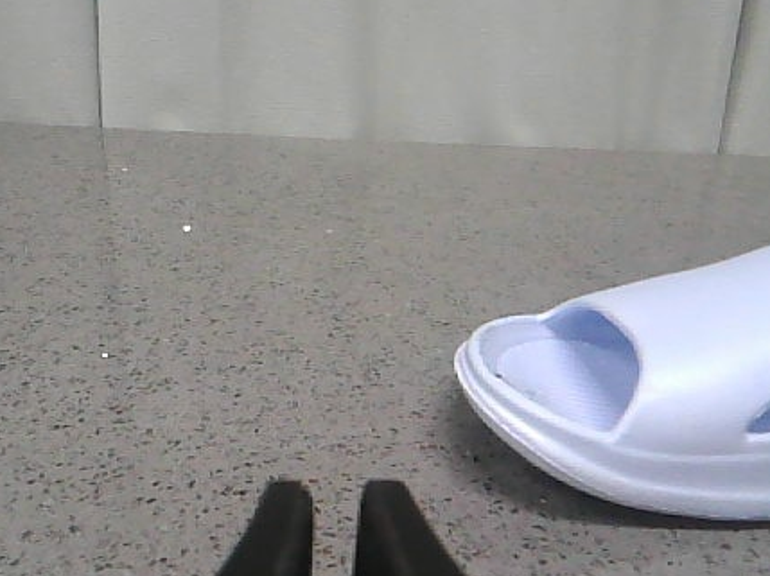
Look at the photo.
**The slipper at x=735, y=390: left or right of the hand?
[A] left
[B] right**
[B] right

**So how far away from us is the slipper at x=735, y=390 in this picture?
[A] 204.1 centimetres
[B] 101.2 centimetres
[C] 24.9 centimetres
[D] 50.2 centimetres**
[C] 24.9 centimetres

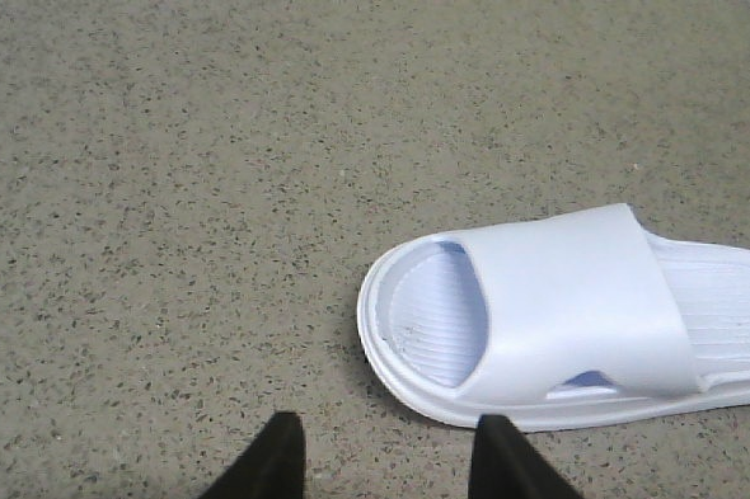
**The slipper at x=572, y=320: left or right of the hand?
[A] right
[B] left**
[A] right

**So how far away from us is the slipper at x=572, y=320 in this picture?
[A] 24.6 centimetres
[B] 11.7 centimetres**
[A] 24.6 centimetres

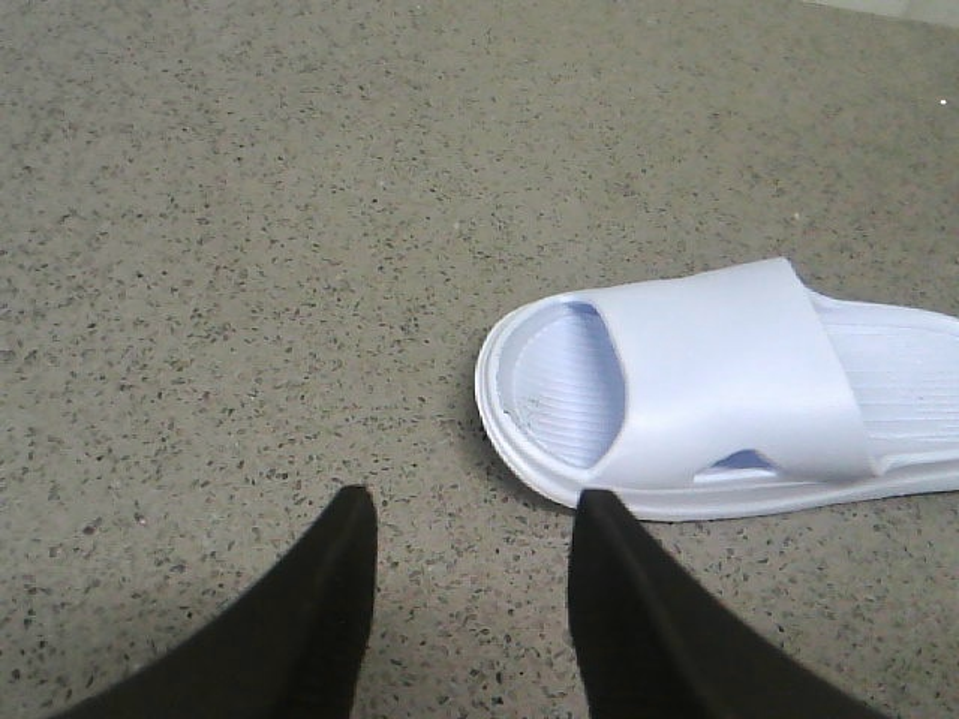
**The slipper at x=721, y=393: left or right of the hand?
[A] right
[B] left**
[A] right

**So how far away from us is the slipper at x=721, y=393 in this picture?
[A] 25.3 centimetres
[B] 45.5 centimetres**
[A] 25.3 centimetres

